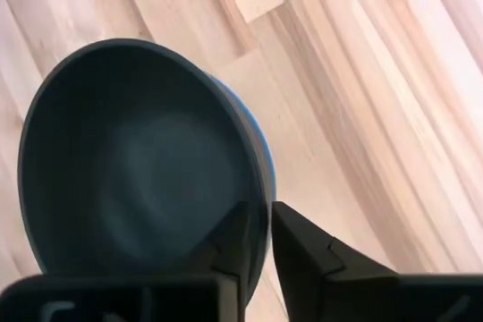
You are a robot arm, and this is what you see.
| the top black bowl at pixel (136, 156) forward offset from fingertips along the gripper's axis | 73 millimetres |
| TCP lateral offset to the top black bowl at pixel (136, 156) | 72 millimetres left |
